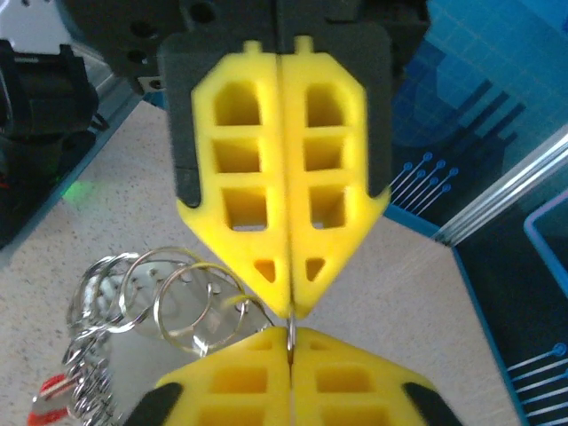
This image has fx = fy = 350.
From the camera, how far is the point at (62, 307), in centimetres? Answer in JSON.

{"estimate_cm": 31.8}

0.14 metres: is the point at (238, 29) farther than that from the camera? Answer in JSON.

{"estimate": false}

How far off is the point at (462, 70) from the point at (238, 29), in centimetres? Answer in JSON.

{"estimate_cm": 64.5}

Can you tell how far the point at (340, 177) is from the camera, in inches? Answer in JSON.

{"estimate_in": 3.2}

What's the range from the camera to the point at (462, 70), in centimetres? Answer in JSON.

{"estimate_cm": 59.8}

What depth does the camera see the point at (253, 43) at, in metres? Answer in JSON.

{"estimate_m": 0.078}

